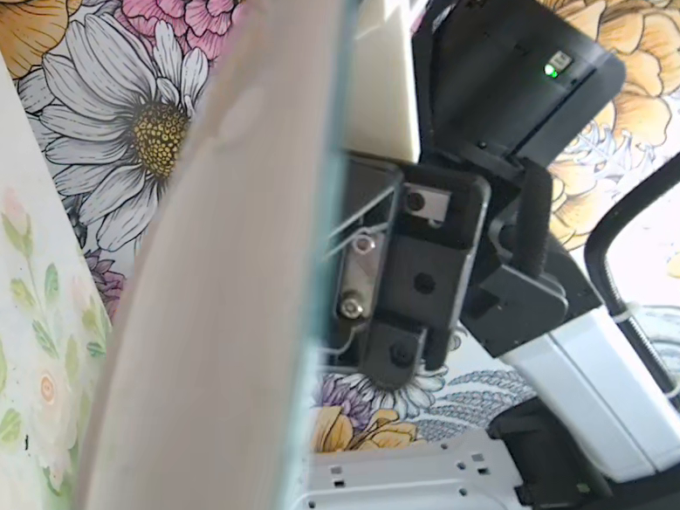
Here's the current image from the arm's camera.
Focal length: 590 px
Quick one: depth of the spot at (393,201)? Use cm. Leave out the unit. 19.6
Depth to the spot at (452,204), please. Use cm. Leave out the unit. 21.6
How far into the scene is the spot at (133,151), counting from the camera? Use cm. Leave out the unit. 70.3
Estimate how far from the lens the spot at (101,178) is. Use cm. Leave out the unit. 70.6
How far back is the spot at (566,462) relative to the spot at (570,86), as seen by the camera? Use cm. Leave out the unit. 22.5
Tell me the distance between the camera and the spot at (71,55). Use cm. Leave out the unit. 65.5
